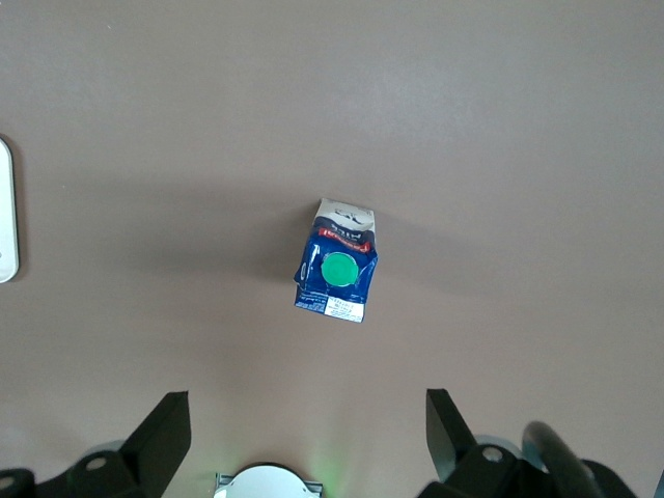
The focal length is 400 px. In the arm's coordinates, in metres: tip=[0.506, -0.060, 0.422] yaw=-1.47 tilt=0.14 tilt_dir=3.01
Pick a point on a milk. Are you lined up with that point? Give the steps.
Milk: pixel (339, 272)
Going straight down, the gripper lands at: (328, 254)
Offset right in the image ≈ 0.010 m
Offset up in the image ≈ -0.016 m
Image right, in the arm's axes = (cos(yaw), sin(yaw)) = (cos(-1.47), sin(-1.47)) = (0.101, -0.995)
Image up, in the arm's axes = (-sin(yaw), cos(yaw)) = (0.995, 0.101)
Move = offset right * image right + offset up * image up = 0.010 * (0.101, -0.995) + (-0.016) * (0.995, 0.101) = (-0.015, -0.012) m
Goal = tip + move = (0.506, -0.060) + (-0.015, -0.012) = (0.491, -0.072) m
Distance to move = sqrt((-0.015)^2 + (-0.012)^2) = 0.019 m
Lined up (within 0.02 m)? 0.019 < 0.02, so yes
